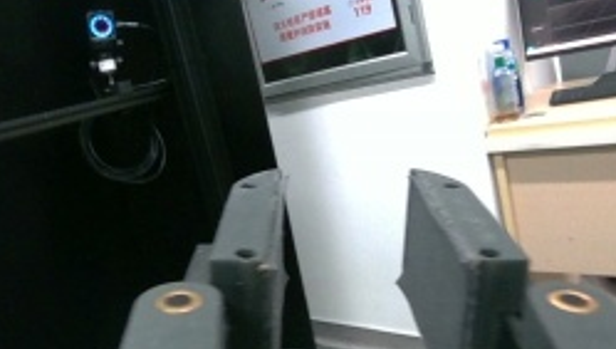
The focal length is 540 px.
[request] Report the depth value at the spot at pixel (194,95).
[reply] It's about 1.58 metres away.
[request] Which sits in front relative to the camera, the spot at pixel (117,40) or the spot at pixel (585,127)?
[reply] Going with the spot at pixel (585,127).
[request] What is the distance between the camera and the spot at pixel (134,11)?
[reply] Its depth is about 1.55 metres.
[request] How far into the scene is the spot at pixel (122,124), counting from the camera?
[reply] I'd say 1.52 metres.
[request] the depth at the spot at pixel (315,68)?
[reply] Maybe 1.62 metres.
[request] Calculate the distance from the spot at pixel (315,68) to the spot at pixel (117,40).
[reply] It comes to 0.57 metres.
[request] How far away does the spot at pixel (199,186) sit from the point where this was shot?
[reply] Around 1.67 metres.
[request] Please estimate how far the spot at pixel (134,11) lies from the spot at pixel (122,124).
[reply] Roughly 0.33 metres in a straight line.
